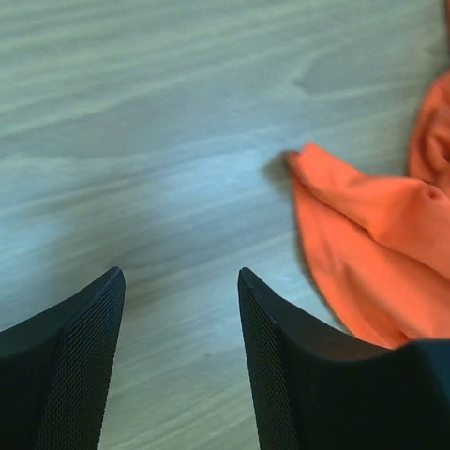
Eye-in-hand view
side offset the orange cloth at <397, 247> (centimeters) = right by 13
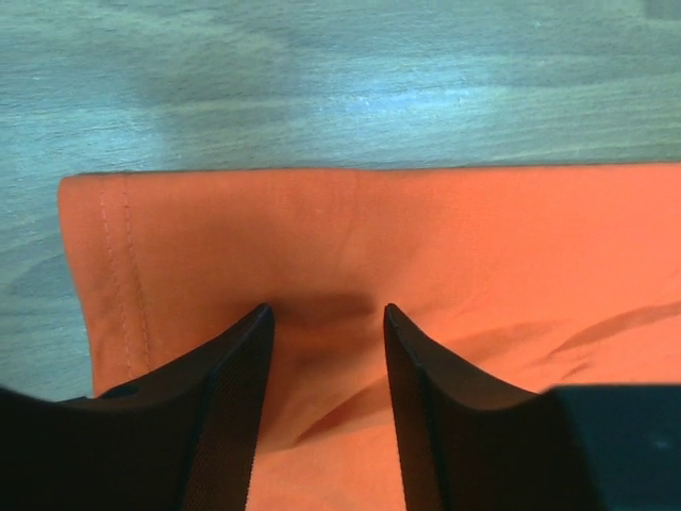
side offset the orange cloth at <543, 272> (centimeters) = right by 10
